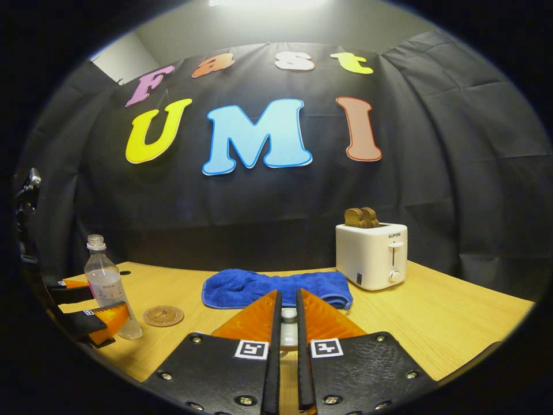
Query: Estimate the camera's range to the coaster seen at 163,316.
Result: Around 24.1 centimeters.
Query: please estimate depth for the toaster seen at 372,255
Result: Around 33.3 centimeters.
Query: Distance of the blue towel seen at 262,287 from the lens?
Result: Around 37.9 centimeters.
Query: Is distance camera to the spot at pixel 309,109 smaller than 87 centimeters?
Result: Yes.
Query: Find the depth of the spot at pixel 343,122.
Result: Around 60.6 centimeters.
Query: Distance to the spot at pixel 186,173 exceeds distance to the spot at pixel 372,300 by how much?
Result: Around 31.1 centimeters.
